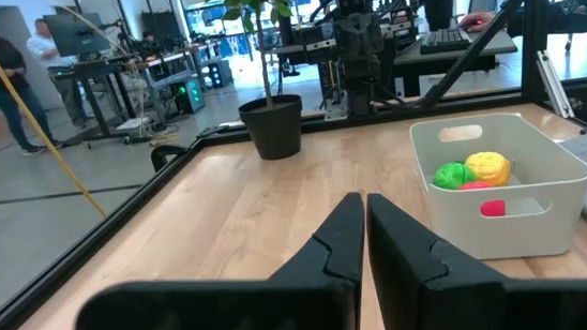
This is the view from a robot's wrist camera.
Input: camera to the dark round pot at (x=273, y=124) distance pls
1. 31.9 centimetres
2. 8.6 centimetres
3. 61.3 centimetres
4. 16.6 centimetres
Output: 3. 61.3 centimetres
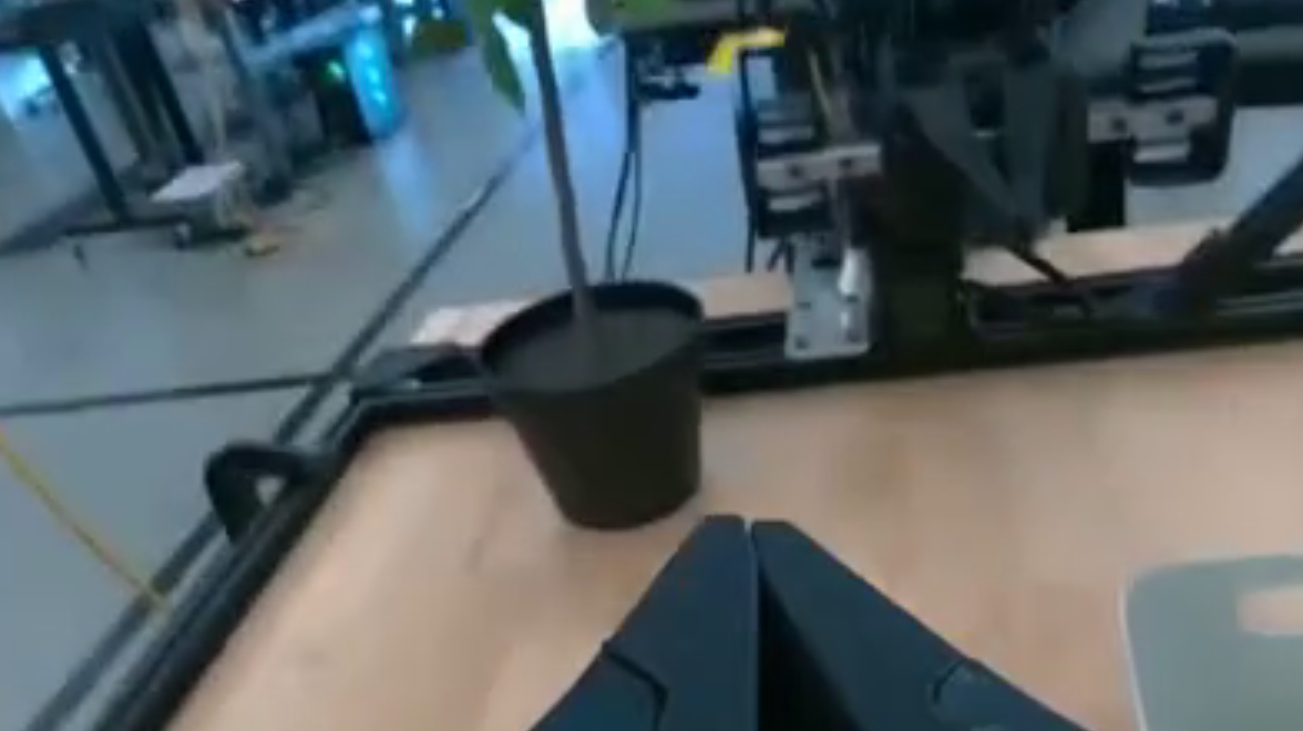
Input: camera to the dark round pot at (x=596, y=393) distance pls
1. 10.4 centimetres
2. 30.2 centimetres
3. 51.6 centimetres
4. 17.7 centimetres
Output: 3. 51.6 centimetres
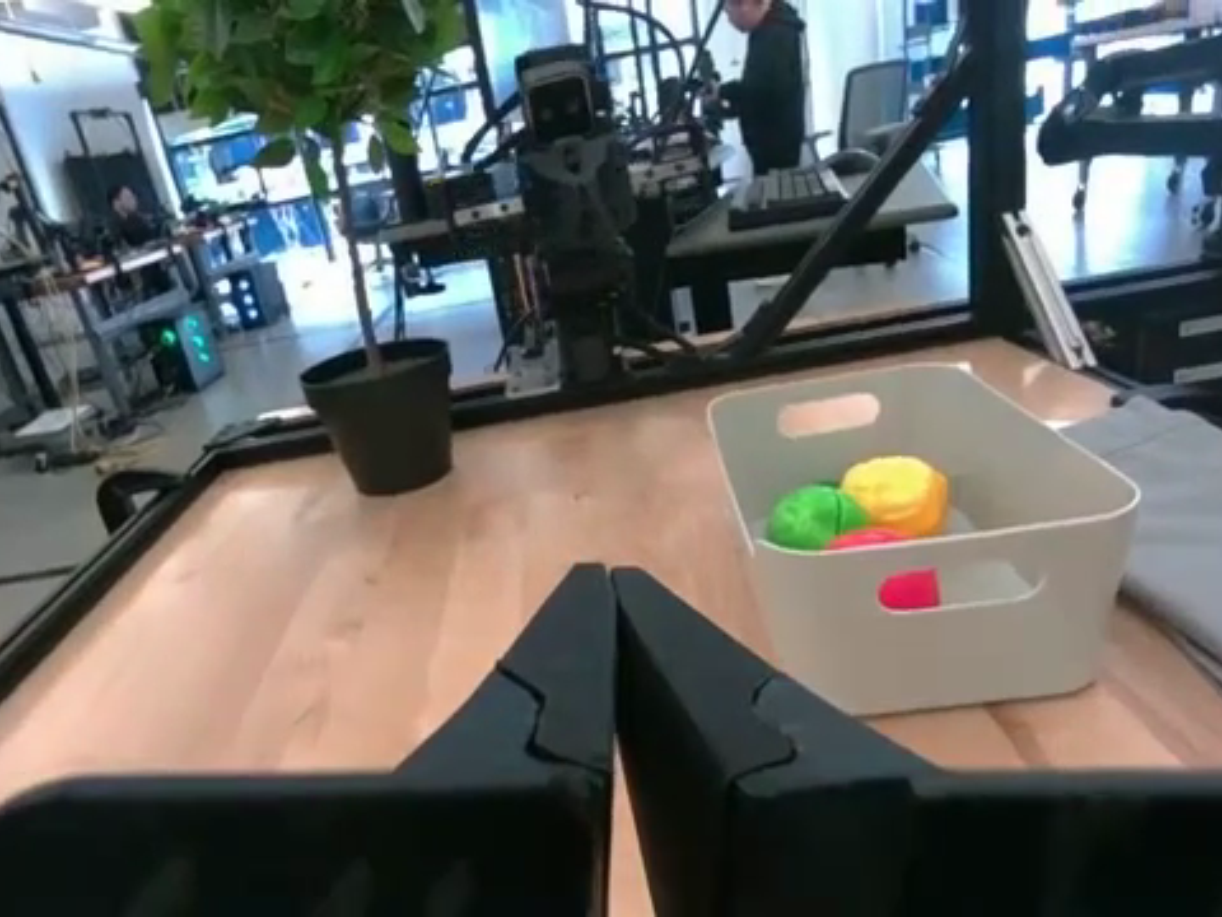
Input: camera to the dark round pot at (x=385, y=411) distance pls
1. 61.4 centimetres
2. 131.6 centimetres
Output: 1. 61.4 centimetres
